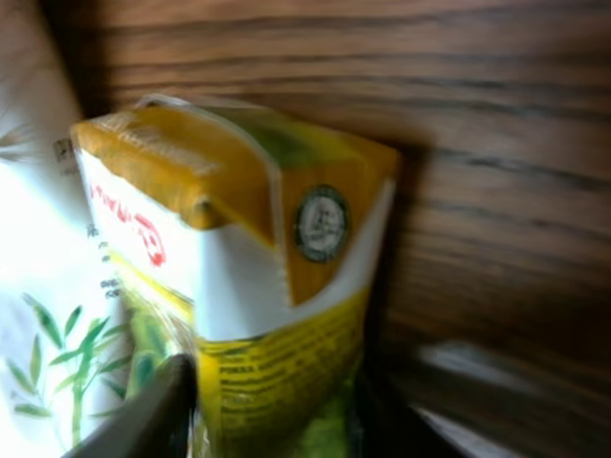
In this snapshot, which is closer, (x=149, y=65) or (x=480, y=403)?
(x=480, y=403)

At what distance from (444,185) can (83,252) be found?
0.107 metres

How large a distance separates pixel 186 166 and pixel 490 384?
0.239 feet

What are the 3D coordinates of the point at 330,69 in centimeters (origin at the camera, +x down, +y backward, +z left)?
(-3.3, -8.5, -0.5)

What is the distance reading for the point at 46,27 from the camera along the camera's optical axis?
4.42 inches

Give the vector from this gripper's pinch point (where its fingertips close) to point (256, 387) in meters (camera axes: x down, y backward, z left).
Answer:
(-0.009, 0.028, 0.000)

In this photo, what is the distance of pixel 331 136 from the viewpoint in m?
0.075

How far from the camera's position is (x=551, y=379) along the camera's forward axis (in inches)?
3.13

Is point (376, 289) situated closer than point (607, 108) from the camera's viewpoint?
No

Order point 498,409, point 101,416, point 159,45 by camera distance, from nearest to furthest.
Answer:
point 498,409 < point 159,45 < point 101,416

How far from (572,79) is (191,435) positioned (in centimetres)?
9.1

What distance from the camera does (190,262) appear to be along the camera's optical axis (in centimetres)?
6.0

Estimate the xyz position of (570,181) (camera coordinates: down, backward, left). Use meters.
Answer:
(-0.008, -0.070, -0.043)

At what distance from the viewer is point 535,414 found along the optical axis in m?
0.083

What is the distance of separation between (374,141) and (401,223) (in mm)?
17

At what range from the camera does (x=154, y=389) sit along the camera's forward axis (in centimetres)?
7.3

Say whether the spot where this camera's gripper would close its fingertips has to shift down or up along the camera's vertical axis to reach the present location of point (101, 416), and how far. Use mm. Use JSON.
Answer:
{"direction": "down", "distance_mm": 29}

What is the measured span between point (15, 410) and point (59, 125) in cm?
9.2

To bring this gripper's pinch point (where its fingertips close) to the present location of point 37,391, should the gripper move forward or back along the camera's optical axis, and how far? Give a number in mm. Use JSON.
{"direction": "forward", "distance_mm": 32}

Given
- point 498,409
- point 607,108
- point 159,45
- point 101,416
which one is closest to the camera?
point 607,108

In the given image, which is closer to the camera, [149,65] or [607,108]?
[607,108]

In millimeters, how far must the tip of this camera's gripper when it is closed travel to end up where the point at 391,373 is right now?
28

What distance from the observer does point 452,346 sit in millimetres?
88

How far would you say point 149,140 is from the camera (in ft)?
0.226

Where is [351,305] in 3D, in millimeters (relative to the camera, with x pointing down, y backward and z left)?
(14, -75, -8)

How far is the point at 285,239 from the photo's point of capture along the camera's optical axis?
0.061 m

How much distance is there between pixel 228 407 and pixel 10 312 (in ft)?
0.309
